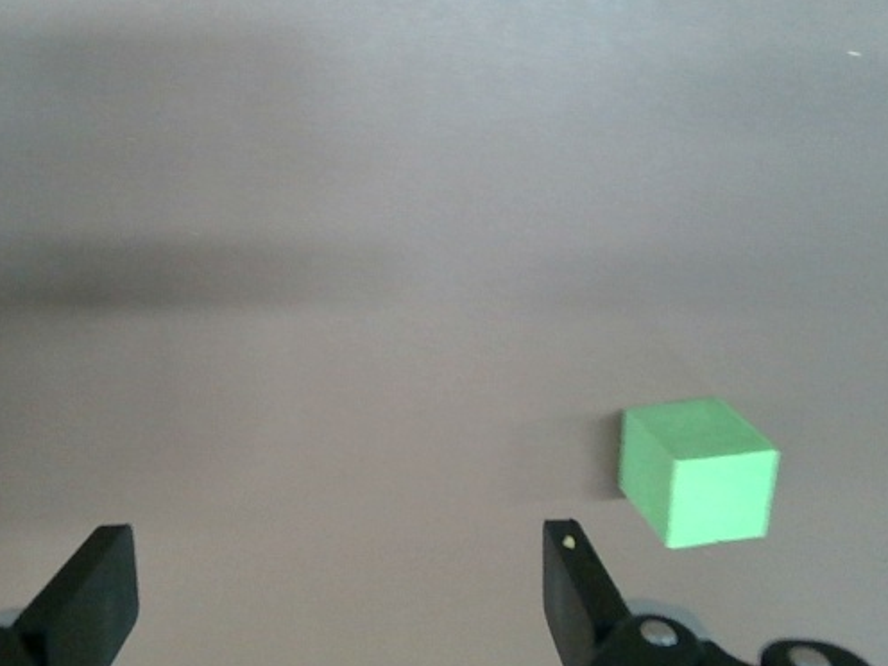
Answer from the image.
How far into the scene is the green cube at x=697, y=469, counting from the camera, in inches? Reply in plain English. Along the camera's viewing axis, the green cube at x=697, y=469 is 14.8 inches out.
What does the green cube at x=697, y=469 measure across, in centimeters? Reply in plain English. The green cube at x=697, y=469 is roughly 9.4 centimeters across.
